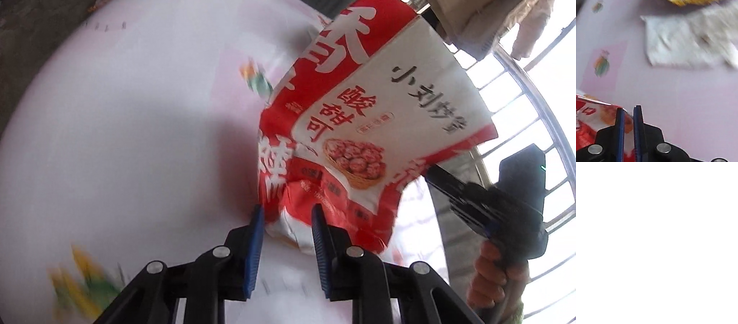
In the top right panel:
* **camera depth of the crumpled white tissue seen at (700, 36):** 19.5 centimetres.
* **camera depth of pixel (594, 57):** 32.1 centimetres.
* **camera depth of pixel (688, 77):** 20.2 centimetres.
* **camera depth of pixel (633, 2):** 34.4 centimetres.
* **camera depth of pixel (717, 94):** 17.5 centimetres.
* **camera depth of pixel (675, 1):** 22.2 centimetres.
